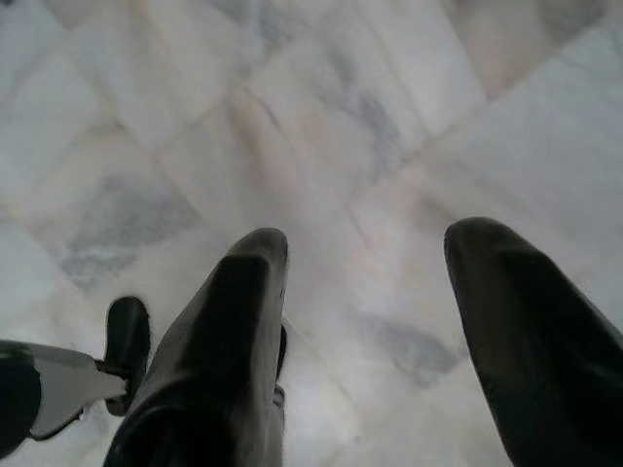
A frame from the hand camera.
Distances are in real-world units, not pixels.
[request] distance from the point at column 356, row 58 to the point at column 272, row 123? Round it.
[reply] 18 cm.
[request] How far from the camera would you say the point at column 469, row 97 is? Round it.
[reply] 64 cm.
[request] Estimate the camera's range to the point at column 356, row 58. Round it.
[reply] 65 cm.
[request] How far does the point at column 249, row 160 lie from the point of view of this shot? Round it.
[reply] 66 cm.
[request] Find the depth of the point at column 294, row 318. Round it.
[reply] 66 cm.
[request] Range to the point at column 52, row 318? Round it.
[reply] 68 cm.
[request] camera to the point at column 272, row 123 distance pls
Round it.
[reply] 66 cm.
